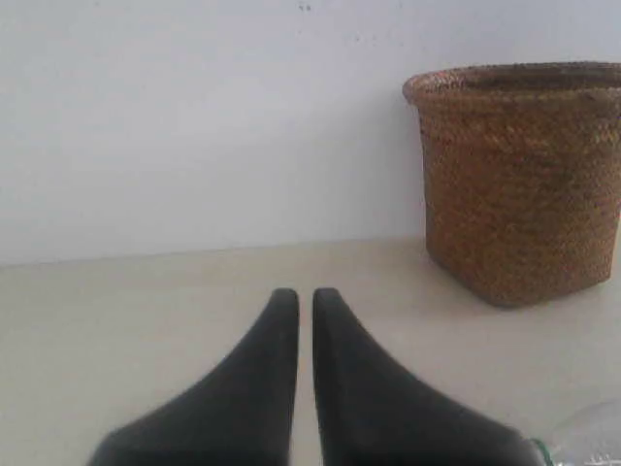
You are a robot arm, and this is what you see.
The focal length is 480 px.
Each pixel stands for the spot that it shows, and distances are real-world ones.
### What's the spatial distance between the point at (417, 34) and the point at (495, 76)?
4.7 inches

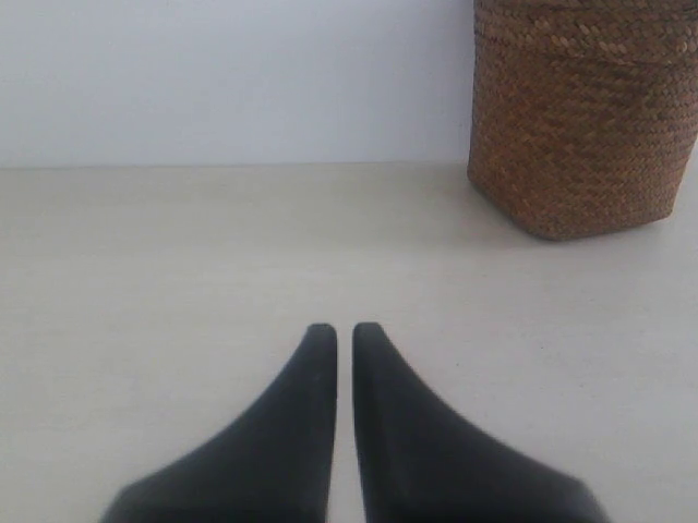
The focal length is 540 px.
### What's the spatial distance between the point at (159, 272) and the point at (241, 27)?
11.5 inches

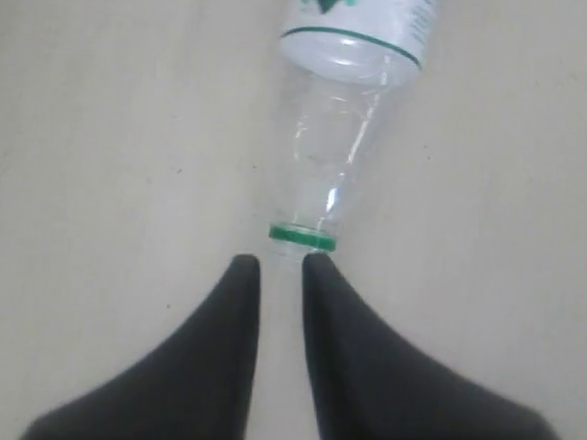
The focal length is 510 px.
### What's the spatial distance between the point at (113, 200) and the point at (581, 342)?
9.5 inches

